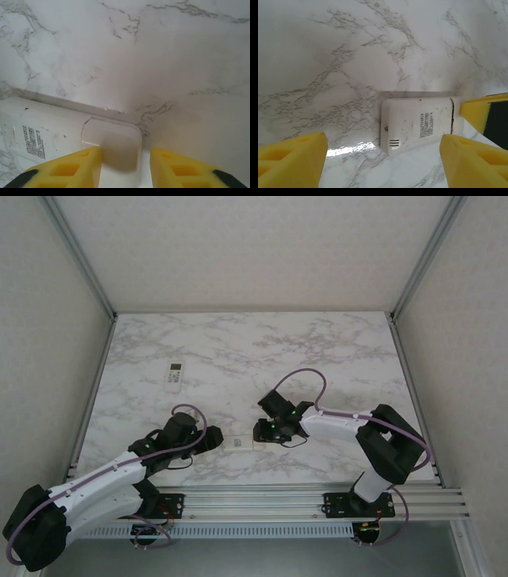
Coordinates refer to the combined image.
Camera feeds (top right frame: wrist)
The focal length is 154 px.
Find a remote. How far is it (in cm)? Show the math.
Pixel: (419, 124)
Opposite edges: (421, 97), (422, 146)
Span in the image = sqrt((422 - 421)**2 + (146 - 97)**2) = 49 px
True span ~ 5.0 cm
Depth = focal length * true span / span in the image = 154 * 5.0 / 49 = 15.7 cm
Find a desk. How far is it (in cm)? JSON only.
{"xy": [336, 47], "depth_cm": 12.1}
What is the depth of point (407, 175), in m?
0.175
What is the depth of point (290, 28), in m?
0.103
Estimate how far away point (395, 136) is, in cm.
13.8
